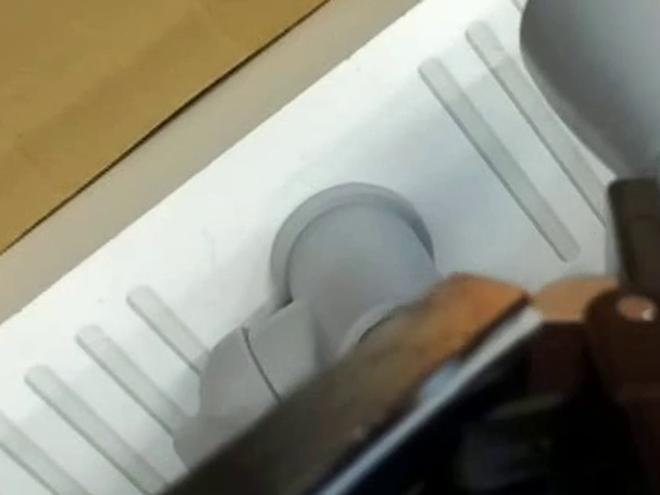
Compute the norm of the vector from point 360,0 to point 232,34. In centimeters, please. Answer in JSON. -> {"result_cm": 5.8}
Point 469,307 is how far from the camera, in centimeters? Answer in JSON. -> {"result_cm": 12.5}
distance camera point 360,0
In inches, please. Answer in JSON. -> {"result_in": 15.8}
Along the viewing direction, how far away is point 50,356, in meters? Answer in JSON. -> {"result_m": 0.365}
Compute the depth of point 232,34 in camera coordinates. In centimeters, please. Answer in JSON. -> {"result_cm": 43.6}
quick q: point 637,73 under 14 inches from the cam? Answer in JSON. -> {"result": true}
